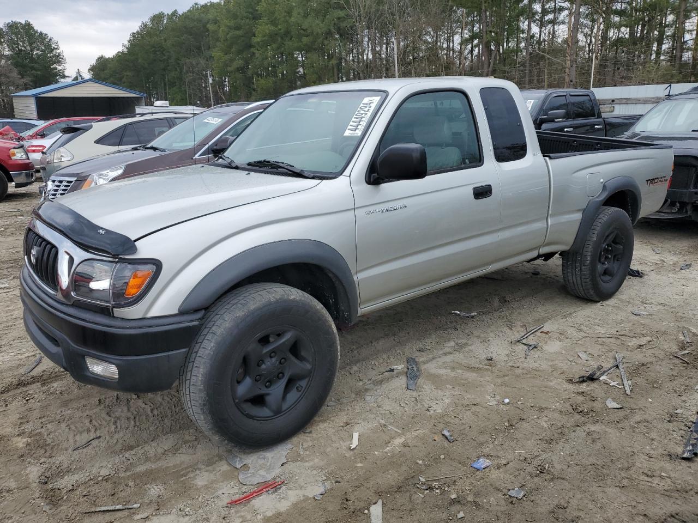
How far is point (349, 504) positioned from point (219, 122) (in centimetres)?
638

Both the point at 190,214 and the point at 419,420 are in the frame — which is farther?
the point at 419,420

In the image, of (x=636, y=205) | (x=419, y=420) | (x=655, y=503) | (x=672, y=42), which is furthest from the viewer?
(x=672, y=42)

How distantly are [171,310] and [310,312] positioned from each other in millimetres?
744

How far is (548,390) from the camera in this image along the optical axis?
3.88m

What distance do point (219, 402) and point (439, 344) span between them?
221 cm

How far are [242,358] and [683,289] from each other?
4843 millimetres

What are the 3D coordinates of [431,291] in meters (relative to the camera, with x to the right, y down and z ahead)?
(0.58, 0.21, 4.09)

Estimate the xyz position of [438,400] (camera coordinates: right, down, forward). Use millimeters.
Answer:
(574, 888, 3764)

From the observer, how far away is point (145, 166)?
7.36m

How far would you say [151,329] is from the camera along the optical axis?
2.72 metres

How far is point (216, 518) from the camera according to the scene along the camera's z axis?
2.73m

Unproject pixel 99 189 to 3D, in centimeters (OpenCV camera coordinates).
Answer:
(-154, -45, 364)

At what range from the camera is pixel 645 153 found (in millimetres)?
5504

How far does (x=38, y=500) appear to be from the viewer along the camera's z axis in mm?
2863

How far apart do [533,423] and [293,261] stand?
1727 mm

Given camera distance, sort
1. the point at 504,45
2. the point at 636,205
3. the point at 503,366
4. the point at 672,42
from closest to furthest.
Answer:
the point at 503,366, the point at 636,205, the point at 672,42, the point at 504,45

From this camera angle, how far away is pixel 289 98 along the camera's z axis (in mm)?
4496

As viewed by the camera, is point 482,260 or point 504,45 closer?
point 482,260

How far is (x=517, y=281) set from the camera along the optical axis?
613cm

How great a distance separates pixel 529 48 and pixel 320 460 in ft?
141

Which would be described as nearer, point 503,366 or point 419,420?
point 419,420

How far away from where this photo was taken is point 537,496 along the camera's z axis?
9.34 ft
